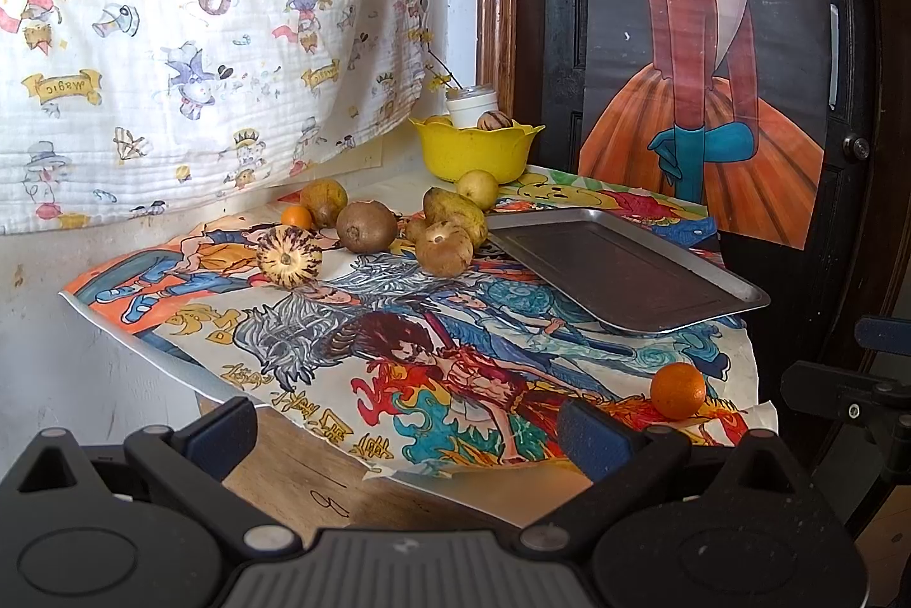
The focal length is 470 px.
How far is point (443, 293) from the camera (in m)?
0.358
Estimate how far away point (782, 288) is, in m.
0.856
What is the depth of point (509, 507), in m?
0.179
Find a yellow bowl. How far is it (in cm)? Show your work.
Location: (454, 151)
Edges: (422, 147), (528, 155)
Size in the image = sqrt((528 - 422)^2 + (155 - 147)^2) = 106 px
Real size ≈ 16.7 cm
Distance = focal length * real size / size in the image = 470 * 16.7 / 106 = 74.0 cm
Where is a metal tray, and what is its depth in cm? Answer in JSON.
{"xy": [641, 283], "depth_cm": 38.6}
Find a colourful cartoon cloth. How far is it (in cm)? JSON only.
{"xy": [129, 31], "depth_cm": 30.7}
